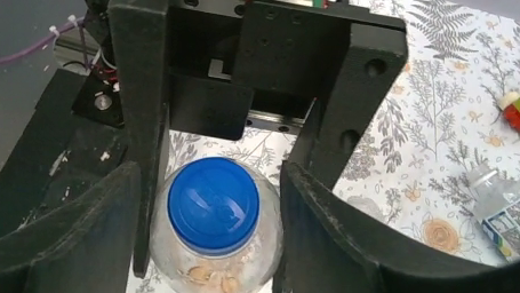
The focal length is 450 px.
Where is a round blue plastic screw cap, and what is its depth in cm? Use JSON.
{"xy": [212, 196], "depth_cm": 14.0}
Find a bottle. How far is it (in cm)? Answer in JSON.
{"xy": [217, 223], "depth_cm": 13.6}
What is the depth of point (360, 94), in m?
0.168
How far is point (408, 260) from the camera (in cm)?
7.0
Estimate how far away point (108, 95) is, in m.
0.545
